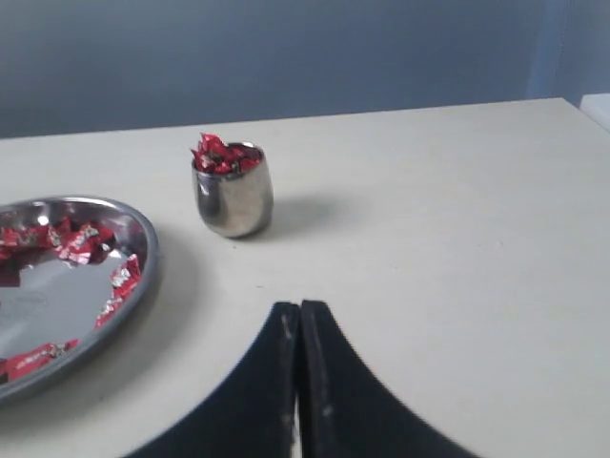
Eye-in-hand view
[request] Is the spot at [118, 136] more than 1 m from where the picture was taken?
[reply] no
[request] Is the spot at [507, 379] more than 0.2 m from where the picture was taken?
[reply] yes
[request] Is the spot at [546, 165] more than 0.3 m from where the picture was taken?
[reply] yes
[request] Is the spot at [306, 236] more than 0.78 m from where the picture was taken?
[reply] no
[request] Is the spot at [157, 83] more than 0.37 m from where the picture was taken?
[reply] yes
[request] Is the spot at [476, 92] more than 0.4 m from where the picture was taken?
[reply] yes
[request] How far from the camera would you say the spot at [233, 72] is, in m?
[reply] 0.814 m
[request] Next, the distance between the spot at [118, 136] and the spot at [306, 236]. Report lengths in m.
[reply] 0.363 m
